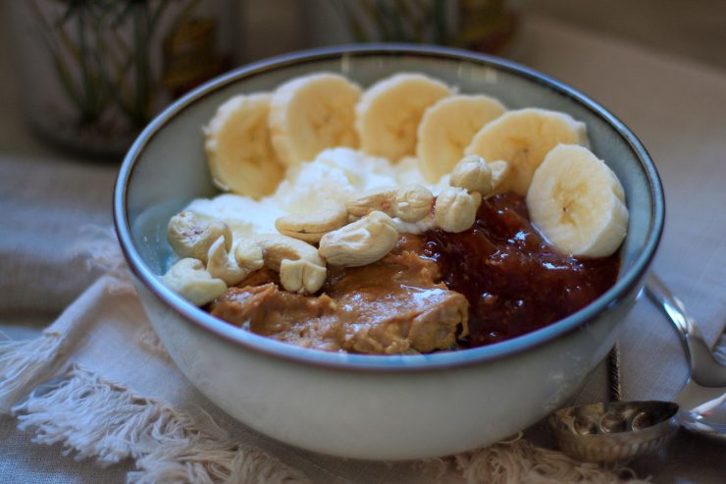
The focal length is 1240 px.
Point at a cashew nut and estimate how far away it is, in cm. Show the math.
Position in the image: (393, 202)
Edges: (347, 202), (433, 199)
Span in pixels = √((433 − 347)² + (202 − 199)²) = 86 px
Actual span ≈ 2.5 cm
Depth = focal length × actual span ÷ span in pixels = 1240 × 2.5 ÷ 86 = 36.0 cm
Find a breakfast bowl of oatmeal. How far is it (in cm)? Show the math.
Position in the image: (388, 245)
Edges: (122, 242), (655, 245)
Span in pixels = √((655 − 122)² + (245 − 242)²) = 533 px
Actual span ≈ 15.1 cm
Depth = focal length × actual span ÷ span in pixels = 1240 × 15.1 ÷ 533 = 35.1 cm
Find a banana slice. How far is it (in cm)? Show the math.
Position in the image: (525, 141)
Edges: (466, 153), (583, 123)
Span in pixels = √((583 − 466)² + (153 − 123)²) = 121 px
Actual span ≈ 3.7 cm
Depth = focal length × actual span ÷ span in pixels = 1240 × 3.7 ÷ 121 = 37.9 cm
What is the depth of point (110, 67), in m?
0.449
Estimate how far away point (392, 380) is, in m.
0.298
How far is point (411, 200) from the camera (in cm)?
35.7
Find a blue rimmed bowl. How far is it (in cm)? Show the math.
Position in the image: (377, 383)
Edges: (126, 257), (628, 308)
Span in pixels = √((628 − 126)² + (308 − 257)²) = 505 px
Actual span ≈ 12.9 cm
Depth = focal length × actual span ÷ span in pixels = 1240 × 12.9 ÷ 505 = 31.7 cm
